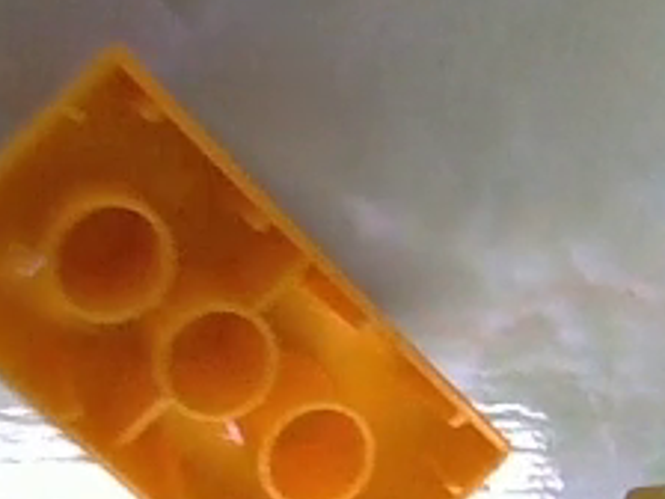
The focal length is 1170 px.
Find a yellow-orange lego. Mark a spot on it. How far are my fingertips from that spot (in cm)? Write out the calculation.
Where the fingertips would meet: at (236, 471), depth ≈ 9.5 cm
Yellow-orange lego: at (114, 268), depth ≈ 12.0 cm
Forward = object depth − fingertip depth = 12.0 − 9.5 = 2.5 cm
Right of the fingertips ≈ -1.2 cm
Down from the fingertips ≈ -1.3 cm
Straight-line distance = √(forward² + right² + down²) = √(2.5² + (-1.2)² + (-1.3)²) = 3.1 cm
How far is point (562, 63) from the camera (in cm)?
14.8
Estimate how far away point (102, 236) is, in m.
0.119
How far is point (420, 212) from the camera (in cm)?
14.7
